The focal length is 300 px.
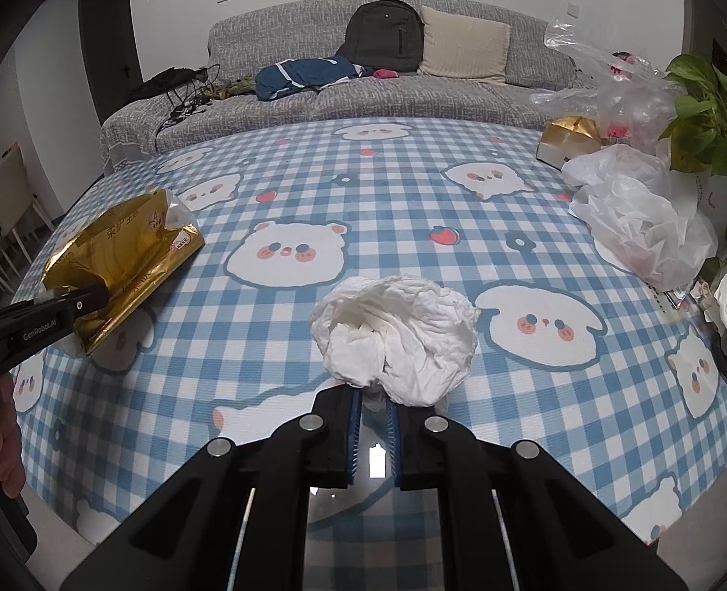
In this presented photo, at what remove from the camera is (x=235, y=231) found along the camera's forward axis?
0.255m

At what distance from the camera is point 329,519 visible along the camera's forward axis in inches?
4.46

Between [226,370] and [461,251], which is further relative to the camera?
[461,251]

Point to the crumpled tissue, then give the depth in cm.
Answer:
(398,336), 9.8 cm

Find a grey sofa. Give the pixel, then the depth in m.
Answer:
(417, 92), 0.751 m

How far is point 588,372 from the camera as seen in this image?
0.487 feet

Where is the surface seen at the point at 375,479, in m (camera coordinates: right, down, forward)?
(0.005, 0.091, 0.126)

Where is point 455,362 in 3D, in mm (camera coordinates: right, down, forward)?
(31, 23, 94)

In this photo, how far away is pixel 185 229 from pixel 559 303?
1.042 feet

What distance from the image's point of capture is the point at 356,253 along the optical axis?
22.5 cm

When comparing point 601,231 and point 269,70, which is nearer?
point 601,231

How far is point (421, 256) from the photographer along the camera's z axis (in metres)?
0.221

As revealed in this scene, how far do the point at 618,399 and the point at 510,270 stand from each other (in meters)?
0.130

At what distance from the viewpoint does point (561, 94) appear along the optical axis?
0.929 feet

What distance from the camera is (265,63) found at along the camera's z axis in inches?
40.41

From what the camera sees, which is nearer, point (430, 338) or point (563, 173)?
point (430, 338)

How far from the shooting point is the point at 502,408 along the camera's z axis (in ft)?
0.471

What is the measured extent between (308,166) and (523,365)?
30.9 cm

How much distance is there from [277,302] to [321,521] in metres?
0.142
